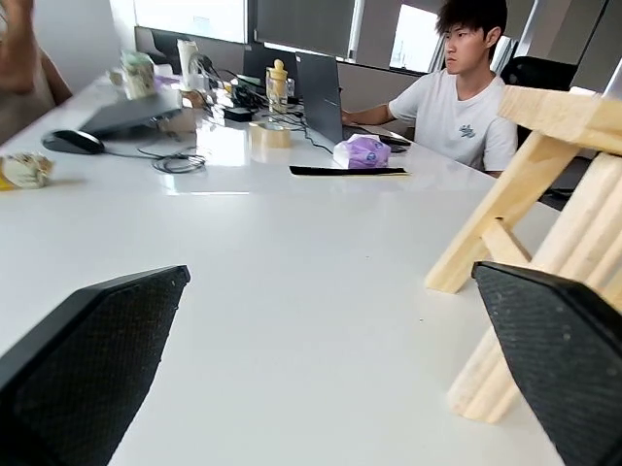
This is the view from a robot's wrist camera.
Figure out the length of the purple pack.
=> About 0.145 metres.
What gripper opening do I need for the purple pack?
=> About 0.081 metres.
